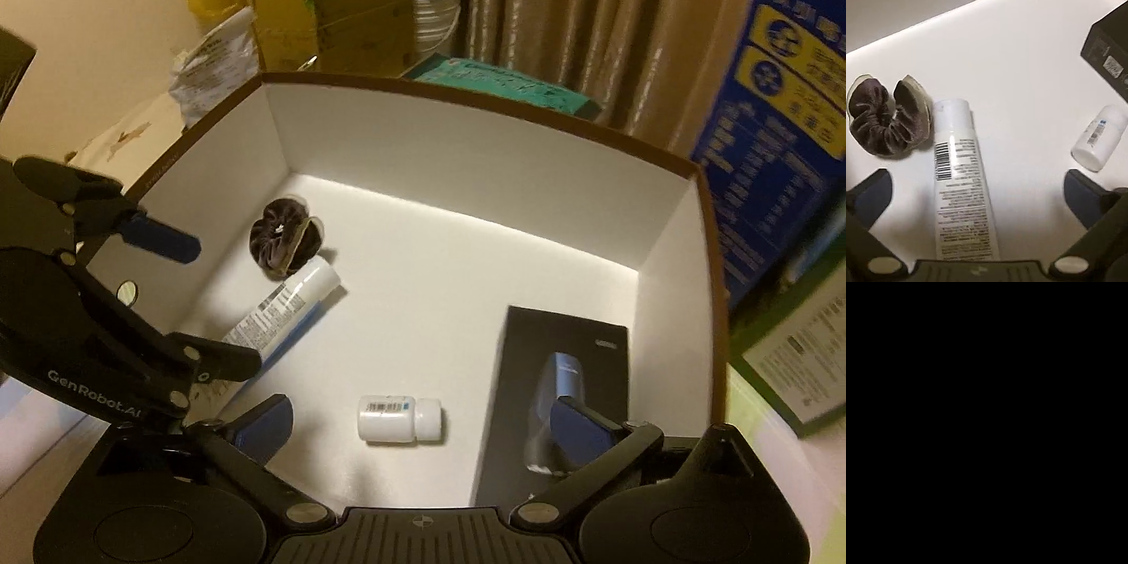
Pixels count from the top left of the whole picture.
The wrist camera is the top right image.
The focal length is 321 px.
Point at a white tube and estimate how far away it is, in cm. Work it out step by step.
Location: (960, 178)
Endpoints: (934, 182), (986, 179)
Apparent size = sqrt((986 - 934)^2 + (182 - 179)^2) = 52 px
Physical size: about 3.4 cm
Distance from the camera = focal length * physical size / apparent size = 321 * 3.4 / 52 = 21.0 cm
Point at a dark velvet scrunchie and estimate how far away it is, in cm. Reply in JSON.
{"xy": [887, 118], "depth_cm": 21.3}
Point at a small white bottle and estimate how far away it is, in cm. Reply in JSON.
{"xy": [1099, 137], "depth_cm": 21.8}
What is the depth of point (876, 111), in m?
0.21
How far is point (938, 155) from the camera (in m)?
0.21
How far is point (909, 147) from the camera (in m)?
0.21
